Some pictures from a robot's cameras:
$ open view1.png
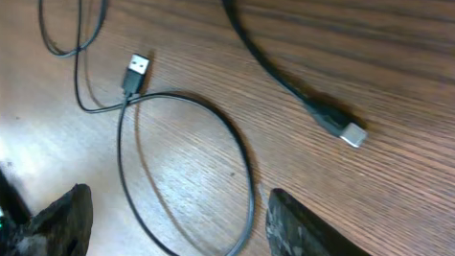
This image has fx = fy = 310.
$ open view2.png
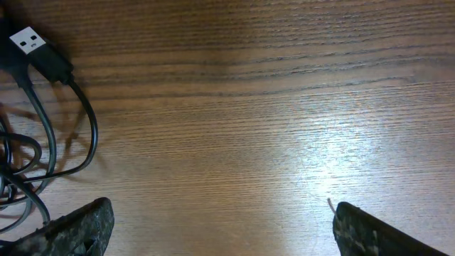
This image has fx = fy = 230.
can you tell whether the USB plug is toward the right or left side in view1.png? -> left
